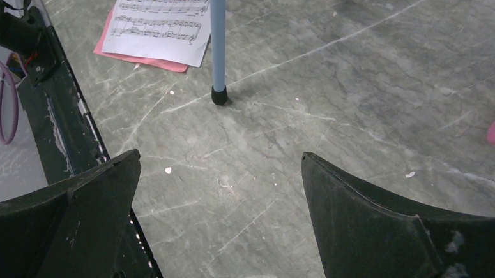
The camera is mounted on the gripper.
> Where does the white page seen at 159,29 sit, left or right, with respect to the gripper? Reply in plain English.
The white page seen at 159,29? left.
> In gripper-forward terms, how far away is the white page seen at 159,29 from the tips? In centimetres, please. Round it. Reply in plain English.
The white page seen at 159,29: 29 centimeters.
